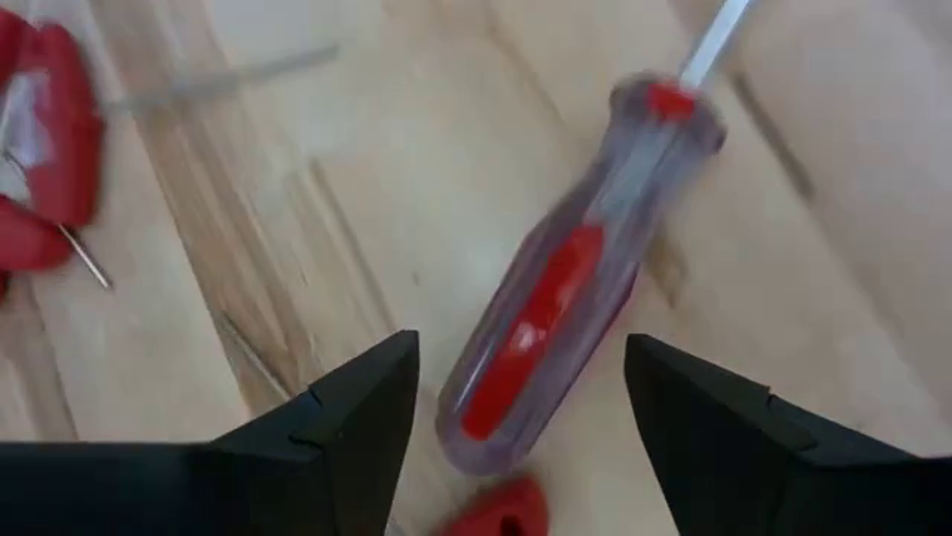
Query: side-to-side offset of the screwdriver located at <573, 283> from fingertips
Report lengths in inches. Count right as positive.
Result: 0.5
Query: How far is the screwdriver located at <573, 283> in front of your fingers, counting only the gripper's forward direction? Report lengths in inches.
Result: 0.4
